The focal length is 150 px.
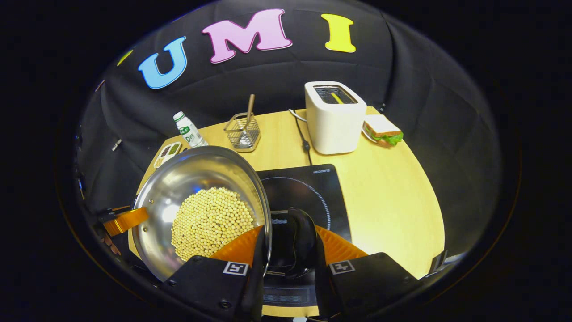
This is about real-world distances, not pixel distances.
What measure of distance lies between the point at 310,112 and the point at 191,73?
64.0 cm

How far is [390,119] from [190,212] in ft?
3.58

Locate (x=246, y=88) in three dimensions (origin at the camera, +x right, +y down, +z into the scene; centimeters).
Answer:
(-19.7, -41.7, 58.8)

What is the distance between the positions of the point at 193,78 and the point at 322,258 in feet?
2.73

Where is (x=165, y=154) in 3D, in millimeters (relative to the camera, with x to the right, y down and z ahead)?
(-587, -57, 506)

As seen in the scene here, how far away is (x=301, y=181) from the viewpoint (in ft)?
0.96

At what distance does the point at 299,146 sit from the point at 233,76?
1.650ft

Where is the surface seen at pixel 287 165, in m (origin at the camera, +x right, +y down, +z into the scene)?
(0.002, 0.004, 0.390)

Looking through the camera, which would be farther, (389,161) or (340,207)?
(389,161)

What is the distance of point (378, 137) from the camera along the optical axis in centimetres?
36.3

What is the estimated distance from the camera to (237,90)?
583 mm

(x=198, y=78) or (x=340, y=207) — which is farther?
(x=198, y=78)

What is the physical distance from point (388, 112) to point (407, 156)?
1.956 feet

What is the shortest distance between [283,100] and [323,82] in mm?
323

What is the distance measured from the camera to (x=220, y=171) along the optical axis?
0.21 m

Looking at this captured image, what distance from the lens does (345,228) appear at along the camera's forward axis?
0.22 metres

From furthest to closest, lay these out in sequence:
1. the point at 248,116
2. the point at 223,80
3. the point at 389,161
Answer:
the point at 223,80
the point at 248,116
the point at 389,161

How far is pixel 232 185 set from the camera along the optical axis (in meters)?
0.21

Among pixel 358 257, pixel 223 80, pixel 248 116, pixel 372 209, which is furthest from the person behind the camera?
pixel 223 80

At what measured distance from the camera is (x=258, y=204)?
170 millimetres

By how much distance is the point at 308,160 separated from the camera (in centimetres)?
39.2

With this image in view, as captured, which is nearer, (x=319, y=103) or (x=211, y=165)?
(x=211, y=165)

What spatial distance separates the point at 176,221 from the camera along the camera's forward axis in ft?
0.63
